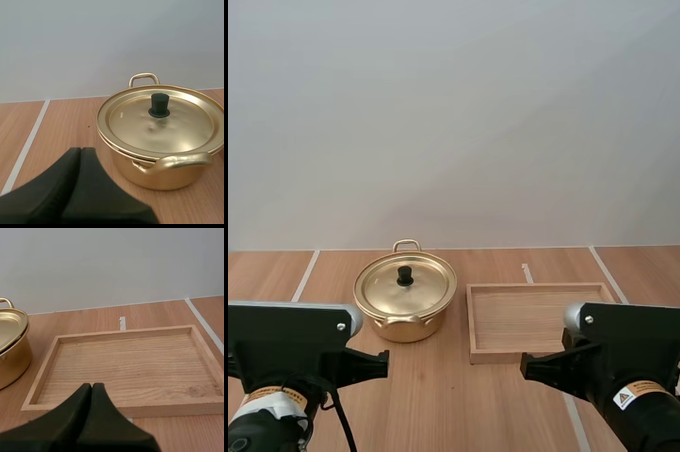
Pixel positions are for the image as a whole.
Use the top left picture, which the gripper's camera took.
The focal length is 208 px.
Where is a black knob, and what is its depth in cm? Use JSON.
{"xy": [160, 105], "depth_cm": 25.8}
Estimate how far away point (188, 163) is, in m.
0.18
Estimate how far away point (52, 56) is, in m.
0.44
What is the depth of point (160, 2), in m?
0.38
